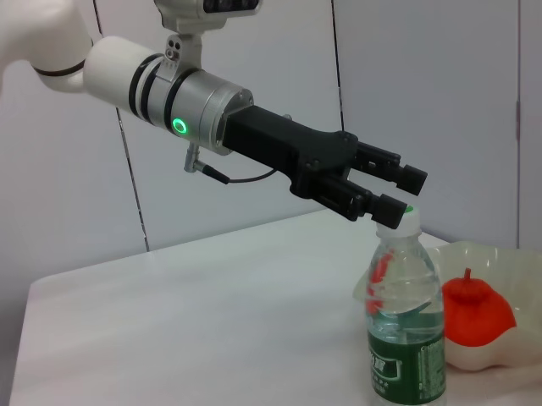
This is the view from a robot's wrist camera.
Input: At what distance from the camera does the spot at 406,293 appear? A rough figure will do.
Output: 38 cm
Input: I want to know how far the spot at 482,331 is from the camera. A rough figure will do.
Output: 46 cm
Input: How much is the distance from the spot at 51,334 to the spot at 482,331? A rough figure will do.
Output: 50 cm
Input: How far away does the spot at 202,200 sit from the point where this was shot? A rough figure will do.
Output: 92 cm
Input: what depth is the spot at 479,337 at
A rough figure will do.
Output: 46 cm
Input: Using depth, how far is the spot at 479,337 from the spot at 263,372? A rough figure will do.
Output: 21 cm
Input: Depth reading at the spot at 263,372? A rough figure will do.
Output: 51 cm
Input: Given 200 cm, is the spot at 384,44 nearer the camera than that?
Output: yes
